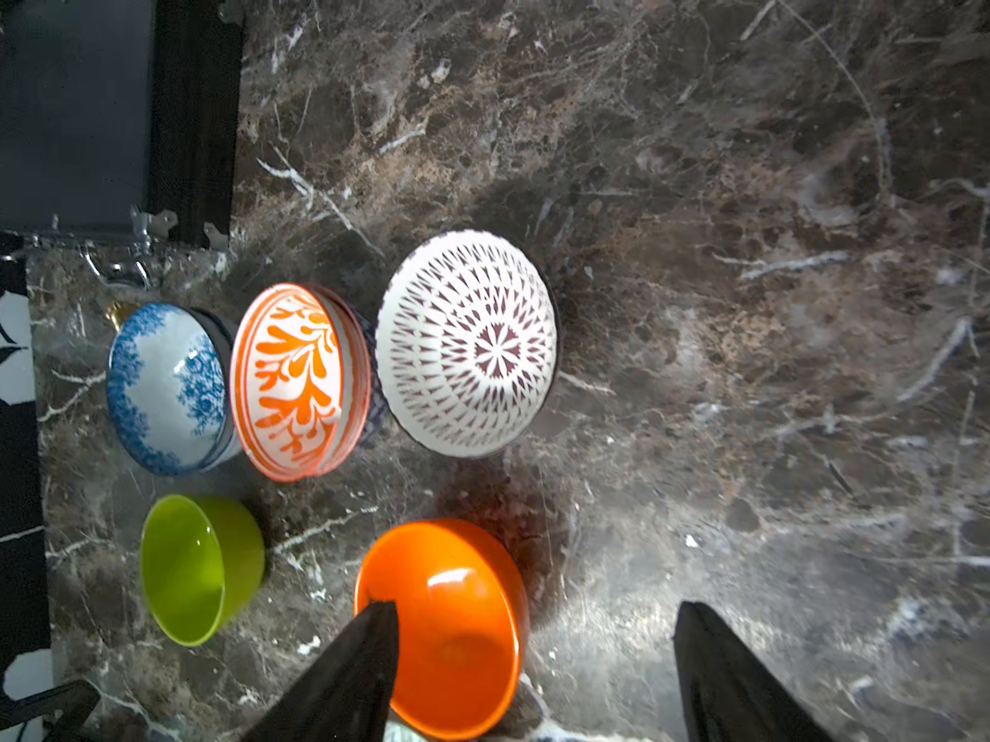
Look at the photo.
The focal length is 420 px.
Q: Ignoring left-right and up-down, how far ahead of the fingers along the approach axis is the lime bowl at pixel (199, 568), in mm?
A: 204 mm
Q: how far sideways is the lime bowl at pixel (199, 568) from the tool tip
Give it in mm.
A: 304 mm to the left
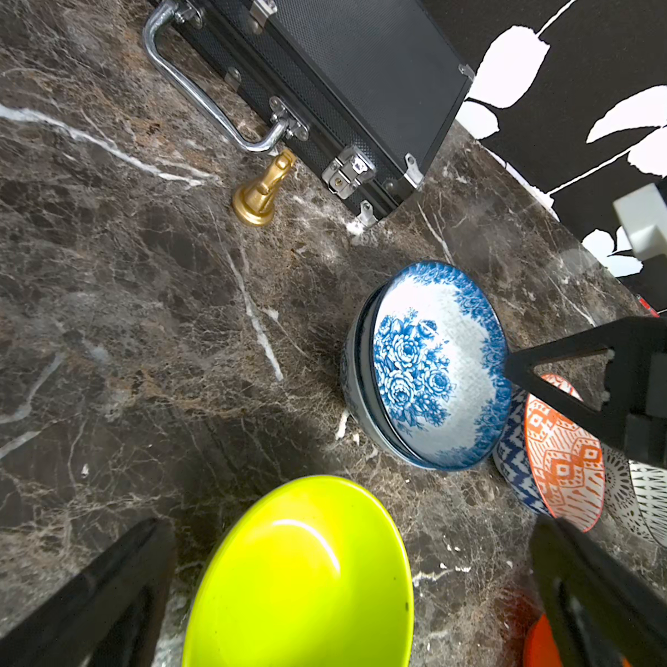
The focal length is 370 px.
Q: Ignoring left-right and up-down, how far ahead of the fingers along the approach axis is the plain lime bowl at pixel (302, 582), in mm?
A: 60 mm
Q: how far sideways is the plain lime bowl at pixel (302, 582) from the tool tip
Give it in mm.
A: 27 mm to the left
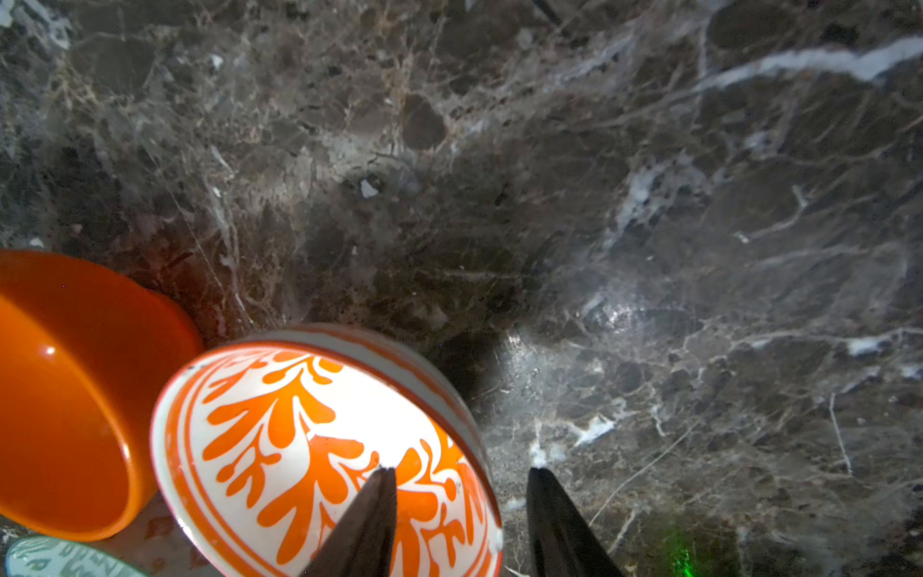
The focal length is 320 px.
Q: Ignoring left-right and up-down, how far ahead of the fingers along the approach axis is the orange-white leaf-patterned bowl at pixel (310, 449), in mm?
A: 40 mm
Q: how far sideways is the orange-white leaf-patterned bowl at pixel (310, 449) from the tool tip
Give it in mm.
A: 68 mm to the left
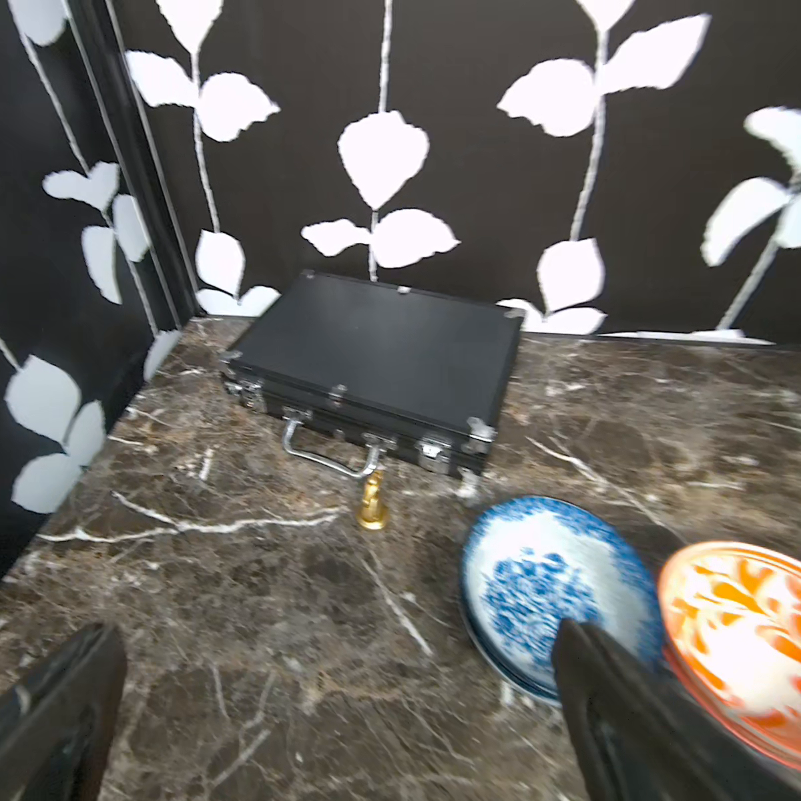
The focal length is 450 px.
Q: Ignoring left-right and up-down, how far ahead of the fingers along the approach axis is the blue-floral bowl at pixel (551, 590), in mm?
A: 163 mm
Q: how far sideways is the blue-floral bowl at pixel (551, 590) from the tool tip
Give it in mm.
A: 154 mm to the right
